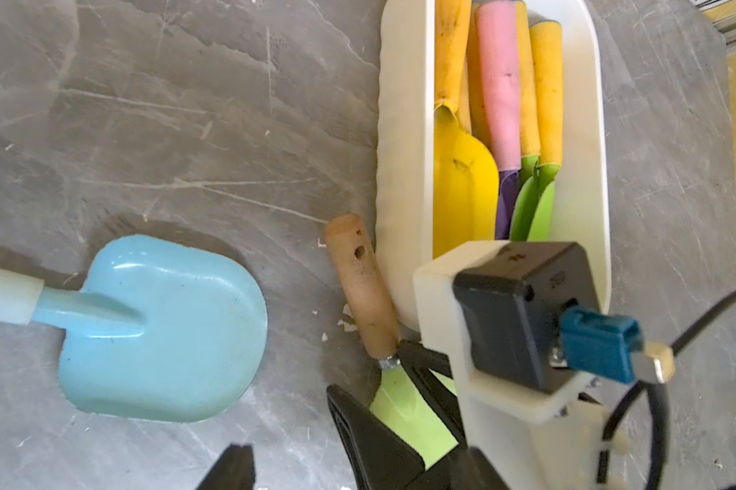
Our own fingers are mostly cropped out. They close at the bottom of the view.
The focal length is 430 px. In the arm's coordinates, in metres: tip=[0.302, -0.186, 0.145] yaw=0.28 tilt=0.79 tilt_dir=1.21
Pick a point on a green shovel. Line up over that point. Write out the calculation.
Green shovel: pixel (362, 287)
Spot straight below the gripper: (199, 374)
Offset right in the picture ≈ 0.080 m
Offset up in the picture ≈ 0.039 m
Picture right, in the arm's axes = (cos(yaw), sin(yaw)) = (cos(0.28), sin(0.28)) = (0.961, 0.276)
Picture up, in the arm's axes = (-sin(yaw), cos(yaw)) = (-0.276, 0.961)
Move = offset right * picture right + offset up * picture up = 0.080 * (0.961, 0.276) + 0.039 * (-0.276, 0.961) = (0.066, 0.060) m
Target = tip + move = (0.302, -0.186) + (0.066, 0.060) = (0.368, -0.126) m
Length of the move = sqrt(0.066^2 + 0.060^2) = 0.089 m
Lined up before the move (within 0.02 m)? 0.089 >= 0.02, so no
